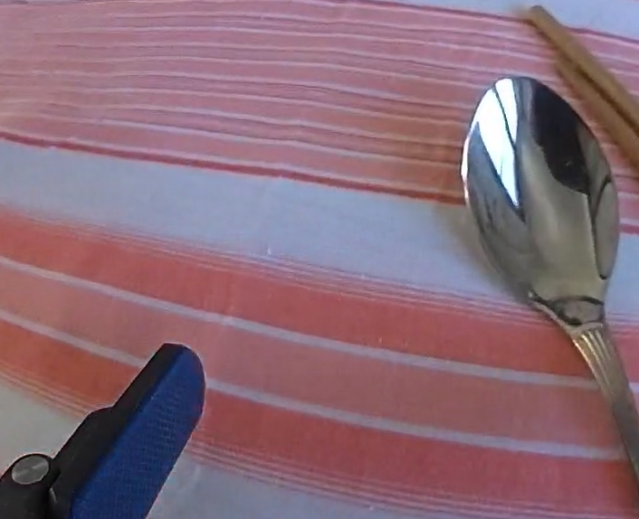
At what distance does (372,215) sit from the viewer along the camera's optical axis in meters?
0.150

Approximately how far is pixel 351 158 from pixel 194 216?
0.160 feet

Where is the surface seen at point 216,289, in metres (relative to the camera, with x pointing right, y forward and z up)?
(-0.028, 0.148, -0.008)

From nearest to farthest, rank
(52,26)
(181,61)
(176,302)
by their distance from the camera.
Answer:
(176,302) < (181,61) < (52,26)

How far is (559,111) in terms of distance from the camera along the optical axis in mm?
127

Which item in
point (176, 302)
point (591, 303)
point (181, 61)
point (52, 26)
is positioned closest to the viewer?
point (591, 303)

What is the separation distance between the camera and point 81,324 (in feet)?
0.490

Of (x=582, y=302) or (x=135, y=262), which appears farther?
(x=135, y=262)

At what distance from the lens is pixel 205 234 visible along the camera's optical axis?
0.513 ft

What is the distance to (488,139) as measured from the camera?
0.130 meters

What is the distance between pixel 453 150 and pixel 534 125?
33 millimetres

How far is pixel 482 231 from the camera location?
0.133 meters

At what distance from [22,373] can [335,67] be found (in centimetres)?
13.8

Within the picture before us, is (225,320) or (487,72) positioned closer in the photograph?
(225,320)

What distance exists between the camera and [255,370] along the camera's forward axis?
0.137 meters

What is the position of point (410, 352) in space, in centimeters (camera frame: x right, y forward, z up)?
(2.1, 13.3, -2.3)

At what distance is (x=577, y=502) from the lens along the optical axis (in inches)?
4.29

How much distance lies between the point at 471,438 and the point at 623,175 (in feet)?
0.288

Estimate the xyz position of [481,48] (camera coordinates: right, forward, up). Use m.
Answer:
(0.053, 0.172, 0.071)

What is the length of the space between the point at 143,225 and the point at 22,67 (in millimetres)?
115

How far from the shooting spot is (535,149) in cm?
12.4

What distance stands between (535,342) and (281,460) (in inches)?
2.64

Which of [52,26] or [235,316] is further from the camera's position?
[52,26]
